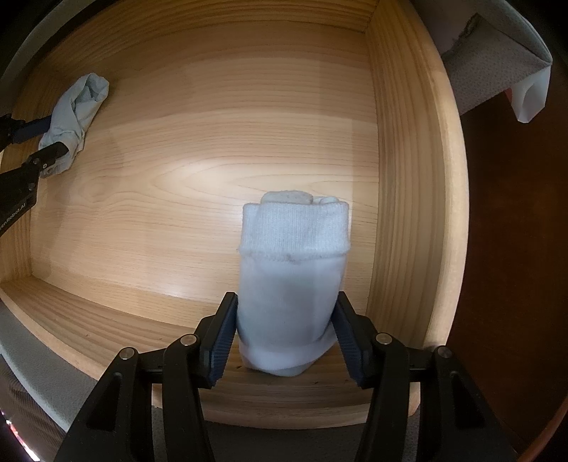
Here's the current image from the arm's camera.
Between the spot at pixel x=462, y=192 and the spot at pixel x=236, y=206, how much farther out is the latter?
The spot at pixel x=236, y=206 is farther by 0.071 meters.
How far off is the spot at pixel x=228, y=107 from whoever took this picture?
Somewhere near 0.120 meters.
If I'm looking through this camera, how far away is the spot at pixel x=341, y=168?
Looks like 0.131 meters.
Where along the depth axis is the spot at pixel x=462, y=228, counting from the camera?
Close to 0.063 meters.
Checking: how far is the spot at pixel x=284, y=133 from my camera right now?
0.126 meters.
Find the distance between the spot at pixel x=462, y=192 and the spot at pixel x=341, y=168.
roughly 0.081 meters
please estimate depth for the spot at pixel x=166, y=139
That's 0.120 meters.
